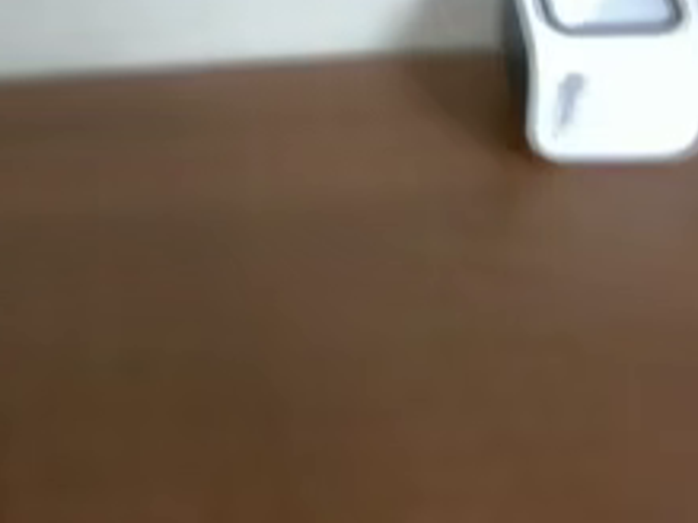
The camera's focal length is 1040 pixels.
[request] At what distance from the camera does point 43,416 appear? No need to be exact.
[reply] Approx. 402 millimeters
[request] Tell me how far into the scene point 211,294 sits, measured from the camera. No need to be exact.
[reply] Approx. 464 millimeters
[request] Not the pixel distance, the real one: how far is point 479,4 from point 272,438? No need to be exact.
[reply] Approx. 349 millimeters
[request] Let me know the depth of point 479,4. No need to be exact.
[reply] Approx. 644 millimeters
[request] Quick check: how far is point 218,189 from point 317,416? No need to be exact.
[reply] Approx. 161 millimeters
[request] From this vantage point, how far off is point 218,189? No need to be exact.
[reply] Approx. 529 millimeters
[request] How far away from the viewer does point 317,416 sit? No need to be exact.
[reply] Approx. 412 millimeters
